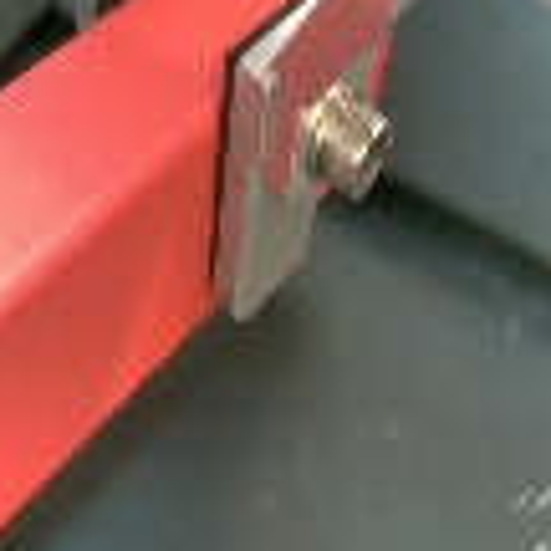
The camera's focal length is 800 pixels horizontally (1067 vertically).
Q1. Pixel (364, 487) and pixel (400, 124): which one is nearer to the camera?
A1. Pixel (364, 487)

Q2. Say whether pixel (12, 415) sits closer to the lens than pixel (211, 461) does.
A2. Yes

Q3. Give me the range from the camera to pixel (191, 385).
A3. 16.6cm

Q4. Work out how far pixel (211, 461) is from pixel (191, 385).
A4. 1.5cm

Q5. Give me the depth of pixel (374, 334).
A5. 18.0cm

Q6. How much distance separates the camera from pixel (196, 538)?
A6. 14.7cm

